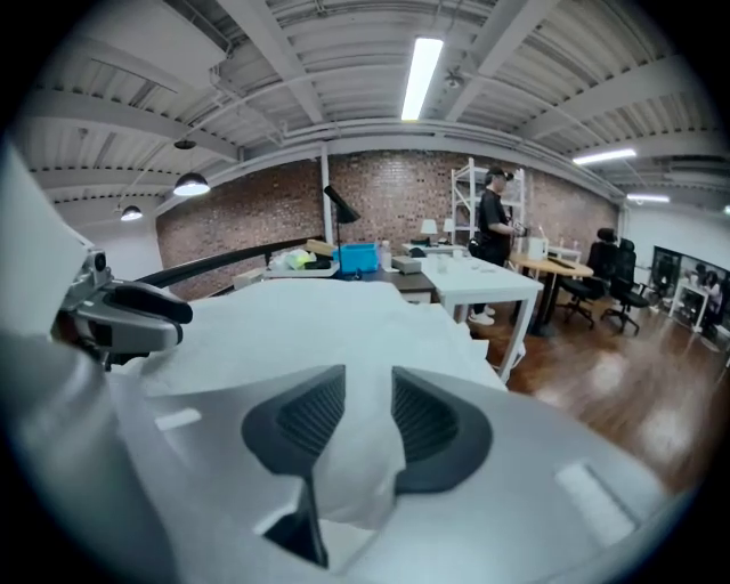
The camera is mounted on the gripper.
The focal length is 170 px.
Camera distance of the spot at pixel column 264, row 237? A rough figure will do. About 298 centimeters.
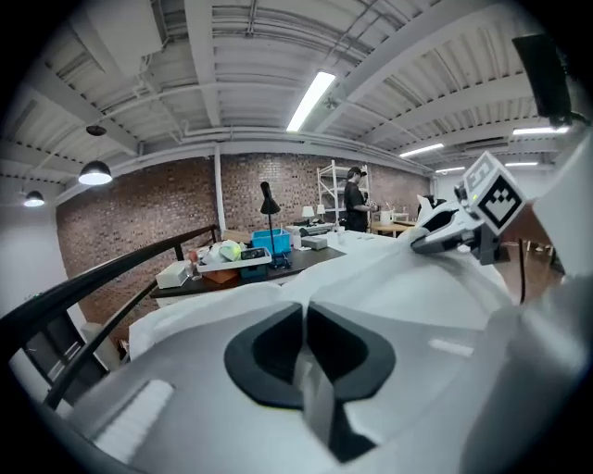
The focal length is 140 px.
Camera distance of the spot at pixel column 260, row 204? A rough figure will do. About 274 centimeters.
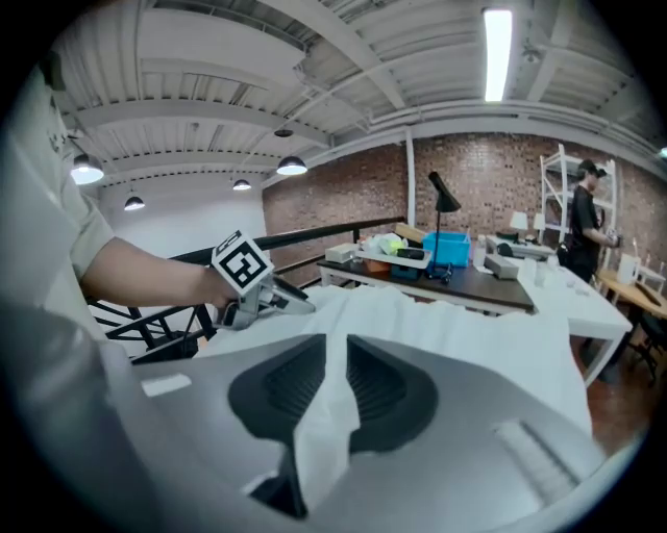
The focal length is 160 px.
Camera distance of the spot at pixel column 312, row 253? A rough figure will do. About 456 centimeters.
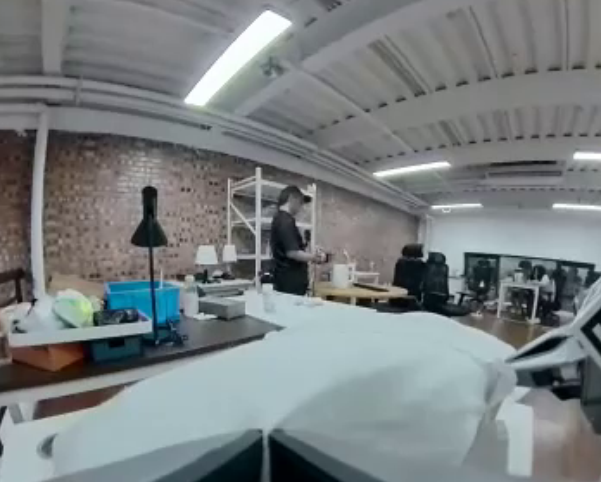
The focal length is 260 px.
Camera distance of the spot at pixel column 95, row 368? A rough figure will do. About 49 centimeters.
